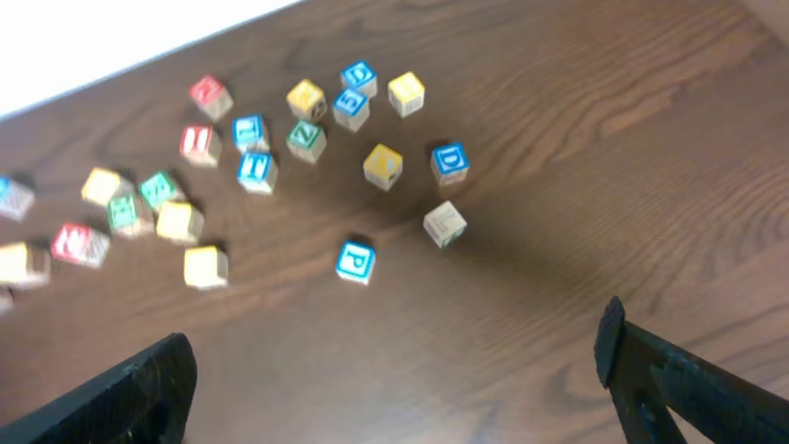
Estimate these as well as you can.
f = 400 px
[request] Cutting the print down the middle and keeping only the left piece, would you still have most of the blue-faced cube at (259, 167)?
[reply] yes
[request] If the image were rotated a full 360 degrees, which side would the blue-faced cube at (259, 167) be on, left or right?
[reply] left
